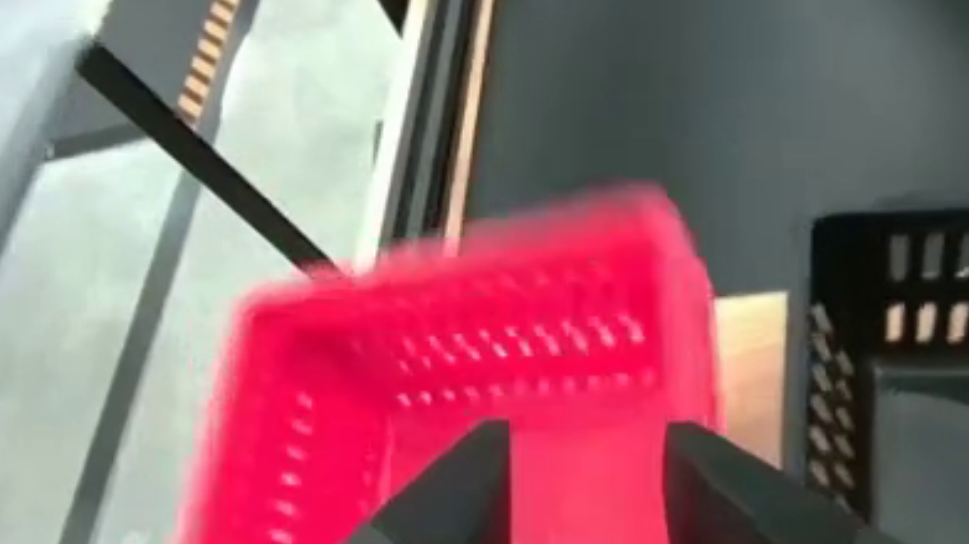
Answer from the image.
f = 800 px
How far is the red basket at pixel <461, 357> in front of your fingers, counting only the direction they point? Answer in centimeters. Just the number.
9.6
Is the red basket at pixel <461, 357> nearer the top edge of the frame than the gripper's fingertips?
yes
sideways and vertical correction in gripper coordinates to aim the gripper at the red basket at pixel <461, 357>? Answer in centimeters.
left: 2.5 and down: 2.6
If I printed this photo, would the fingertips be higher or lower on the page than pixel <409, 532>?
higher
